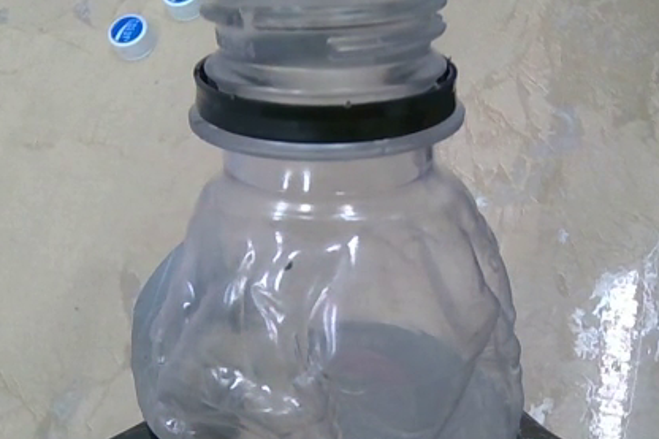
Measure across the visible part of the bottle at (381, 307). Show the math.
Actual size ≈ 4.9 cm
Endpoints: (147, 311), (511, 306)
Size in the image = √((511 − 147)² + (311 − 306)²) = 364 px
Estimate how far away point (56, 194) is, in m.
0.418
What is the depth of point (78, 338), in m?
0.379
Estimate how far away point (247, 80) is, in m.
0.064
